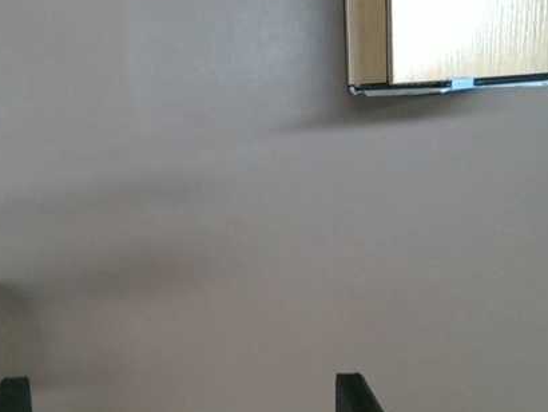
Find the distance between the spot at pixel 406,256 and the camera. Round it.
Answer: 67 centimeters
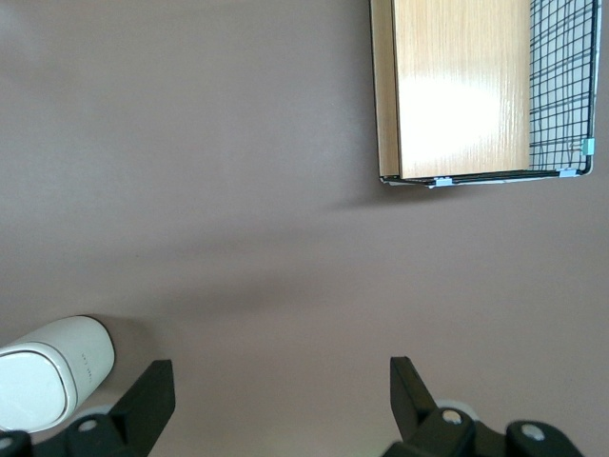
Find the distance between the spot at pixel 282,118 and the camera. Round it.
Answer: 59 centimeters
